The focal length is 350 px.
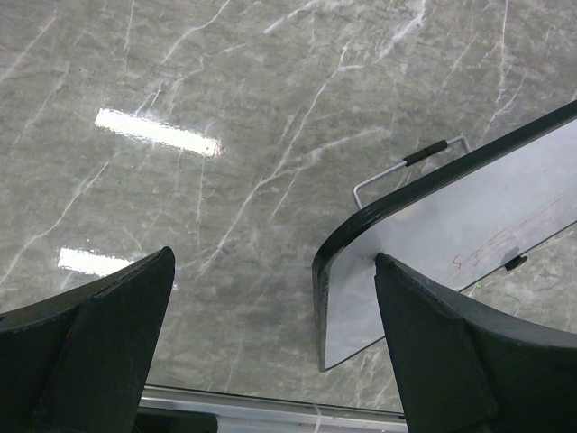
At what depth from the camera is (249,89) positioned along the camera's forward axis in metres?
0.348

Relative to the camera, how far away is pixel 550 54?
1.410 feet

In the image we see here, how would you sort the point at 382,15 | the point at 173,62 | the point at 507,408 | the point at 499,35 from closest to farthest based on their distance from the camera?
1. the point at 507,408
2. the point at 173,62
3. the point at 382,15
4. the point at 499,35

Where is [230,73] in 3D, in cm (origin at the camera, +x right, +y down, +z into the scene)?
(-5.5, -14.1, 34.2)

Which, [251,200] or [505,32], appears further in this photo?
[505,32]

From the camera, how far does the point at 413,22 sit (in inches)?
15.11

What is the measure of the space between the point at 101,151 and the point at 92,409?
0.927 feet

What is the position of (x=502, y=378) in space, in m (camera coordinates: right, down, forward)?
(0.037, 0.028, 0.061)

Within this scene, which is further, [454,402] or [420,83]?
[420,83]

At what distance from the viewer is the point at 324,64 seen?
0.364 meters

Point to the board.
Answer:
[469, 226]

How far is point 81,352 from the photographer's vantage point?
0.276 ft

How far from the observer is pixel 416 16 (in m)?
0.384

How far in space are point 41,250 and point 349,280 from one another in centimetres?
29.2

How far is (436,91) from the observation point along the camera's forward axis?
1.300 ft

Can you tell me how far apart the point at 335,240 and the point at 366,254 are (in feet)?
0.071

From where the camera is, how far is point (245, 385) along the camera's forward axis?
1.207ft

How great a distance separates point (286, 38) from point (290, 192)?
6.10 inches

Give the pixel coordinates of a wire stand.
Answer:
(425,153)
